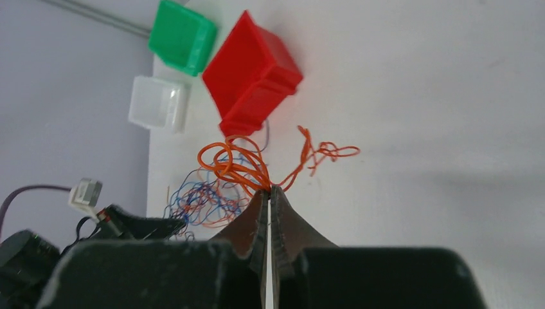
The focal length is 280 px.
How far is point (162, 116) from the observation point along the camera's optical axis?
0.701 m

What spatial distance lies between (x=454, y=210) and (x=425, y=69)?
15.0 cm

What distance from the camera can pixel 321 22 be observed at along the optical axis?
1.300 ft

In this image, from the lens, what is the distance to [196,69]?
607 mm

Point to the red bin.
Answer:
(252,72)

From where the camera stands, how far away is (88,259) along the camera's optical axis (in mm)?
31

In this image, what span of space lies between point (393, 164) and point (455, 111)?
81 millimetres

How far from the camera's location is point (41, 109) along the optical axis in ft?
2.377

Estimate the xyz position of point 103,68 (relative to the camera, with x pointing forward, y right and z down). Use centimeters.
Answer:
(83.5, -50.3, -25.4)

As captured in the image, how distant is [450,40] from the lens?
0.280 m

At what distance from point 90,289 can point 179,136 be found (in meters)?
0.677

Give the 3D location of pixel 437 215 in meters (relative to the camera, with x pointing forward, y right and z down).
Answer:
(0.278, 0.170, 0.063)

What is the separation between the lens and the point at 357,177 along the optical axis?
34.3 centimetres

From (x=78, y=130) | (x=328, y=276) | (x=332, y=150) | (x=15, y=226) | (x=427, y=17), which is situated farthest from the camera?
(x=78, y=130)

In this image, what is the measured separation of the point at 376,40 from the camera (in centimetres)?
33.6

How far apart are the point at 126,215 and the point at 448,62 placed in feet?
1.620

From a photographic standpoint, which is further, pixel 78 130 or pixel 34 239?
pixel 78 130

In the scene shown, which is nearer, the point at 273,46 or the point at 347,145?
the point at 347,145
